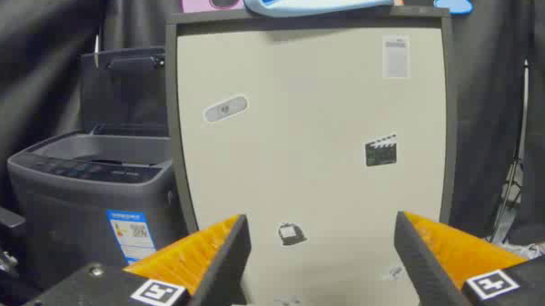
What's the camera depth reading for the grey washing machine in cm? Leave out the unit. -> 45.0
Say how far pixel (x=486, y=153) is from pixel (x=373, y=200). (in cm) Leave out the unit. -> 70.9
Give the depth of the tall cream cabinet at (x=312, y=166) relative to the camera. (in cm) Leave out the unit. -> 40.8
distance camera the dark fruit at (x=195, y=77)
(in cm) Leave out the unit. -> no dark fruit in view
